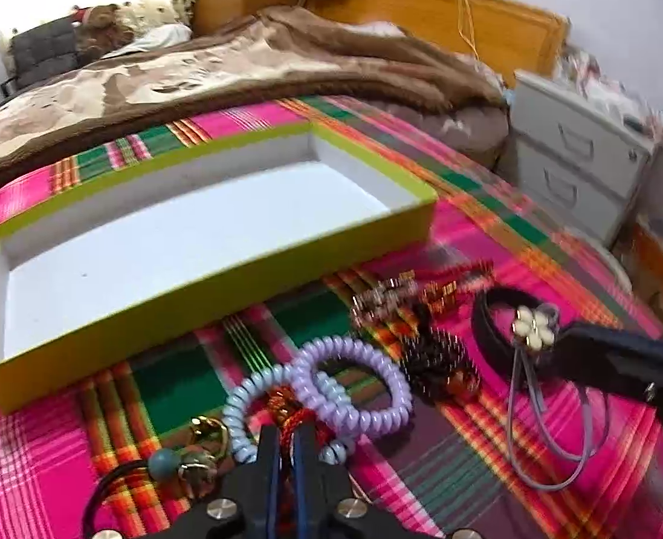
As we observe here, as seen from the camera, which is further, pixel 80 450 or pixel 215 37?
pixel 215 37

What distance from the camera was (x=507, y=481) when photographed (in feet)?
0.42

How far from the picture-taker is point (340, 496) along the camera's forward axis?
0.08 m

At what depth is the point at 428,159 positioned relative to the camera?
0.36 metres

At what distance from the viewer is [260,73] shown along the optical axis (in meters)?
0.94

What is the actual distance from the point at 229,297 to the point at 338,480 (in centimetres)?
11.0

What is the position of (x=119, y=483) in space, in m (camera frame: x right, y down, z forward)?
(-0.083, 0.081, 0.110)

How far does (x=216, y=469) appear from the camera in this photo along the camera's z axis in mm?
115

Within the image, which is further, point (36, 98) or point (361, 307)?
point (36, 98)

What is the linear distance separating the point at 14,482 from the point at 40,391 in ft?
0.15

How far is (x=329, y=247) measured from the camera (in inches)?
7.64

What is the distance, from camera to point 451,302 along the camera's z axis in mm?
201

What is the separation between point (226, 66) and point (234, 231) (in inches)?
41.80

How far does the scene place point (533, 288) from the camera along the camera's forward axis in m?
0.23

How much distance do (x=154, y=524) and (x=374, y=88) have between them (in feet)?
2.42

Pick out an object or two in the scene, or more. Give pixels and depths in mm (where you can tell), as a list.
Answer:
- grey hair tie (553,443)
- red braided cord (289,428)
- plaid cloth (502,504): 119 mm
- white flower charm (535,329): 113 mm

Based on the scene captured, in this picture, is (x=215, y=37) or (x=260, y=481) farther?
(x=215, y=37)

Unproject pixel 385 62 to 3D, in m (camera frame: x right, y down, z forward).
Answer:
(0.166, -0.587, 0.922)
